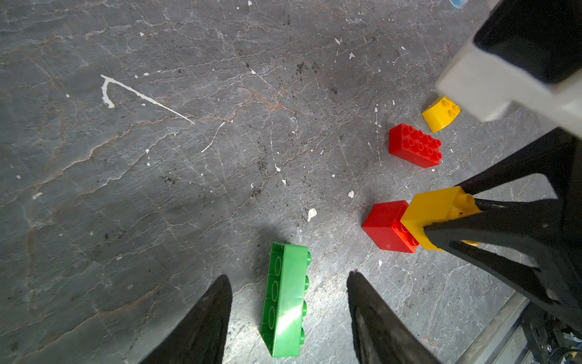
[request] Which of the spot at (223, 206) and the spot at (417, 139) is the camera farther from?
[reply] The spot at (417, 139) is farther.
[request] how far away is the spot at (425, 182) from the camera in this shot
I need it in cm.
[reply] 26.1 cm or so.
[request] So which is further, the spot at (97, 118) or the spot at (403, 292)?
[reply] The spot at (403, 292) is further away.
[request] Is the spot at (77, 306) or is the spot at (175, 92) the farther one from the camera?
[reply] The spot at (175, 92), by depth.
